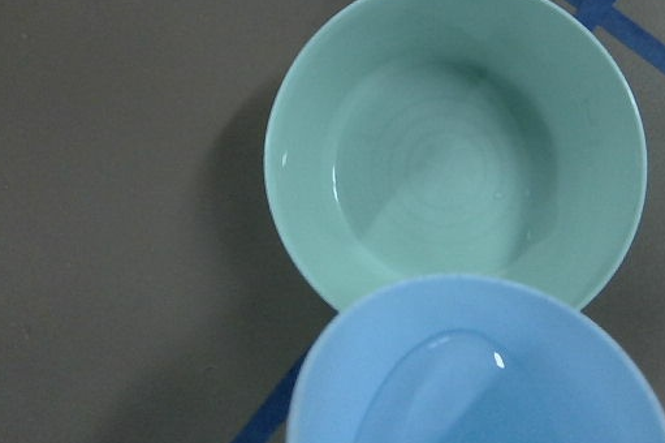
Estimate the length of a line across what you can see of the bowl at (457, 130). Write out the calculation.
Real span ≈ 11.9 cm
Edges: (265, 142), (643, 140)
Span in pixels = √((643 - 265)² + (142 - 140)²) = 378 px
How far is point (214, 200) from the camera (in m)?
0.232
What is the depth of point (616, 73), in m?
0.192
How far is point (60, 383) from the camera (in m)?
0.223
